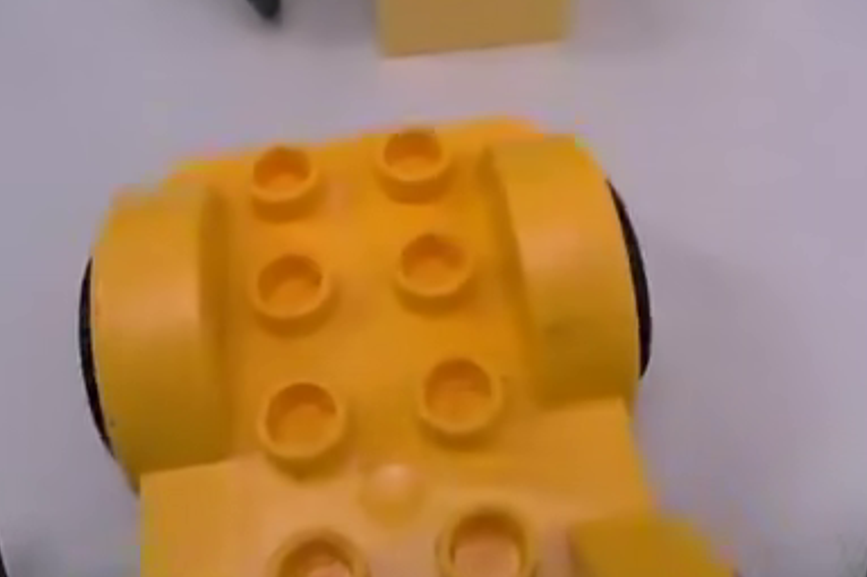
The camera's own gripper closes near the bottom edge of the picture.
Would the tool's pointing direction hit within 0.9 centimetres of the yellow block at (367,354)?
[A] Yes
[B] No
B
